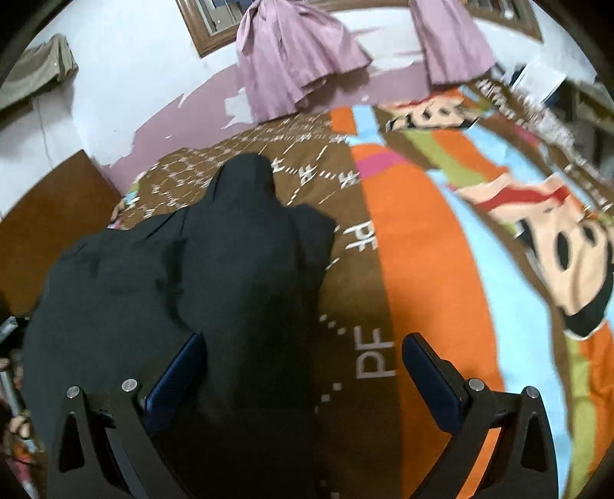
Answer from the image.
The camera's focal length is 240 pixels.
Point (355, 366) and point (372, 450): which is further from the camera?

Point (355, 366).

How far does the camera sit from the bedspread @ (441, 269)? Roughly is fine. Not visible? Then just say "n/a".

14 centimeters.

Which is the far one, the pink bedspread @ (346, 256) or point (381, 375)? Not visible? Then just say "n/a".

n/a

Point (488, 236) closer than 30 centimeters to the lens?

Yep.

